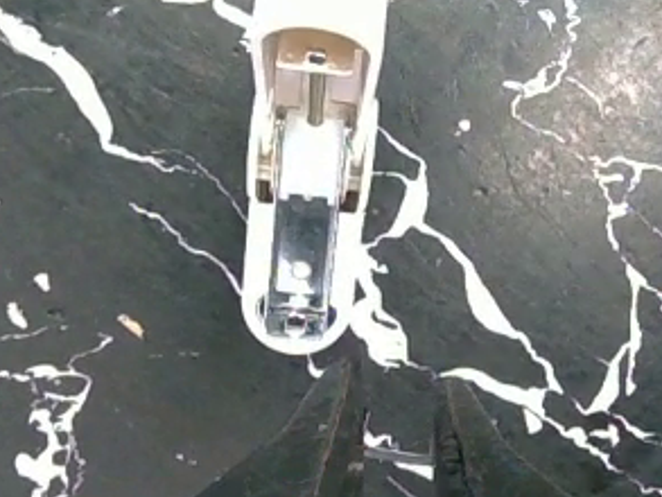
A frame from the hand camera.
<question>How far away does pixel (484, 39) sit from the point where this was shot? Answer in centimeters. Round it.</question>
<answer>~21 centimeters.</answer>
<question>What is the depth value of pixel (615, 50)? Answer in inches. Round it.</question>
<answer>~8 inches.</answer>
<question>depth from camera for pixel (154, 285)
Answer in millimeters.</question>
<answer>~229 millimeters.</answer>
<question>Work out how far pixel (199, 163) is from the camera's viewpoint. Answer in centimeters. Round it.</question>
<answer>~22 centimeters.</answer>
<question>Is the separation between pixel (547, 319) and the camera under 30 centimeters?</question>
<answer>Yes.</answer>
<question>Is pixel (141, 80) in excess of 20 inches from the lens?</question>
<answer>No.</answer>
